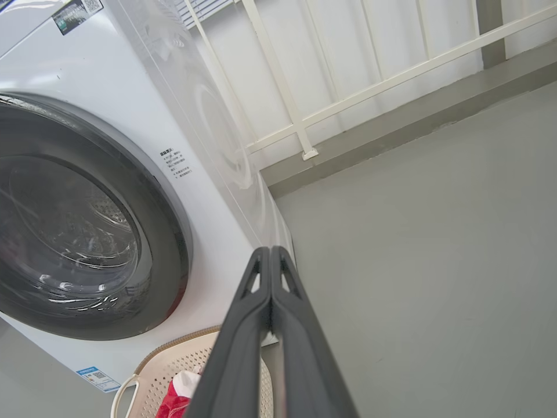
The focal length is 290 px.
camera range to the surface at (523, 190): 803 mm.
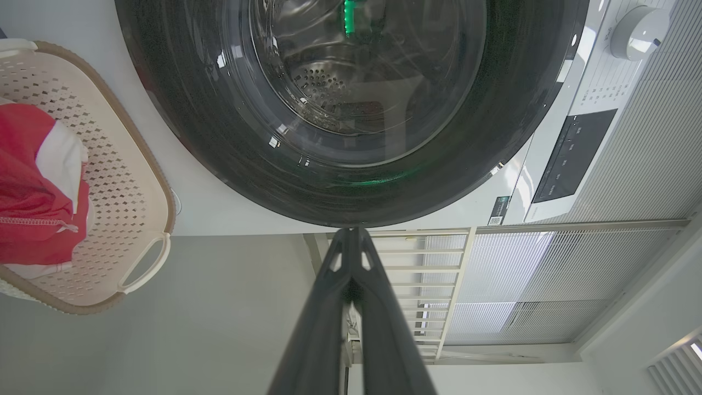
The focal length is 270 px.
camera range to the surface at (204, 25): 297 mm.
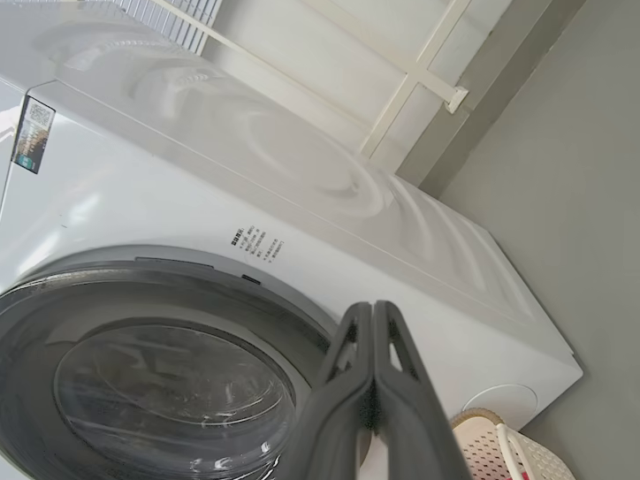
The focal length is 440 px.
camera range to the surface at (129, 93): 522 mm.
